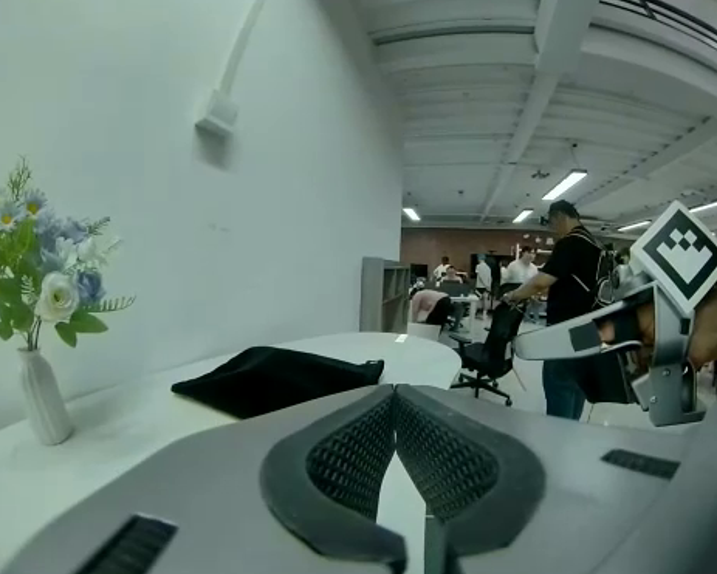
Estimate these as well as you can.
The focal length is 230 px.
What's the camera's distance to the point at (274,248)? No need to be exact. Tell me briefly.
0.8 meters from the camera.

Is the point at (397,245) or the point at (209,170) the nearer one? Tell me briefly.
The point at (209,170) is nearer the lens.

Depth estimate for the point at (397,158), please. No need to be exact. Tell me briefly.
It's about 2.0 meters away.

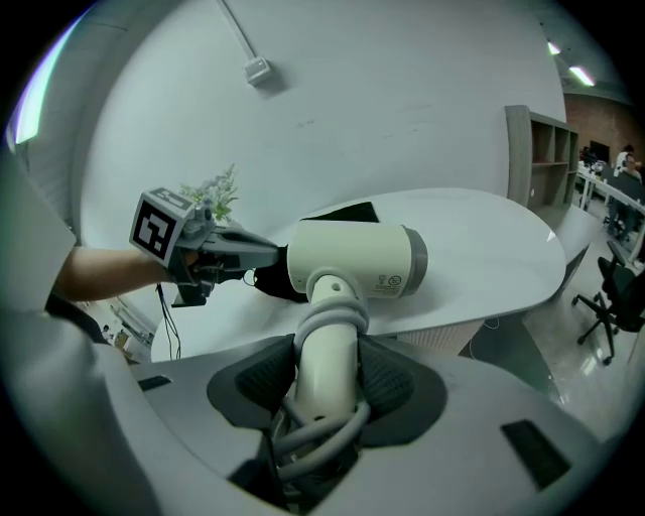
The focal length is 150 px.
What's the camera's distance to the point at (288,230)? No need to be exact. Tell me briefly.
0.6 meters from the camera.

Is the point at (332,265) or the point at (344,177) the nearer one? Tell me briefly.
The point at (332,265) is nearer the lens.

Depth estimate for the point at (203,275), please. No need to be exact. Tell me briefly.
It's about 0.2 meters away.

